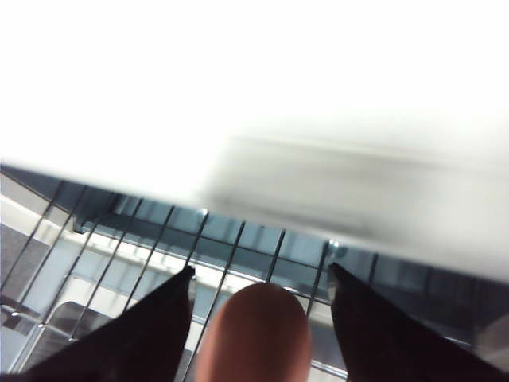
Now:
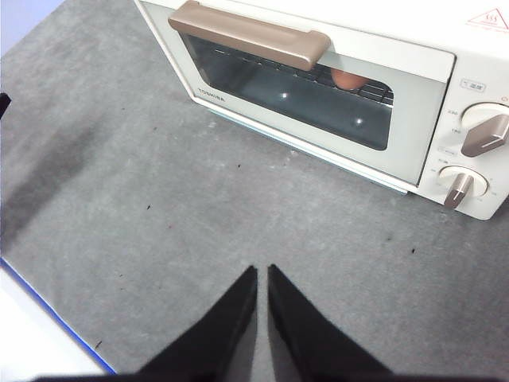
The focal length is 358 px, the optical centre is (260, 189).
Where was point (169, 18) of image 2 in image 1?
out of view
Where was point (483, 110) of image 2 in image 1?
out of view
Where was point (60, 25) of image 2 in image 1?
out of view
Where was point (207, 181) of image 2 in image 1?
out of view
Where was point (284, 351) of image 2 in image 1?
on the gripper
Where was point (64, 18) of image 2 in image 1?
out of view
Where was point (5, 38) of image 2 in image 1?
out of view
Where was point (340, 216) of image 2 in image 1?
out of view
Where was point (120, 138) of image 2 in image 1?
out of view
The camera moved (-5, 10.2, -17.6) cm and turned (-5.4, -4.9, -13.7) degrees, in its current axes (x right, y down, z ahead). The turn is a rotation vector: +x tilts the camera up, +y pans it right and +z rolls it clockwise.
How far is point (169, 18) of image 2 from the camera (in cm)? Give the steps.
Match in image 1: out of view, so can't triangulate
Depth by eye ≈ 30.0 cm
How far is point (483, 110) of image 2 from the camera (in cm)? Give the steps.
Match in image 1: out of view, so can't triangulate
Depth by eye ≈ 22.0 cm
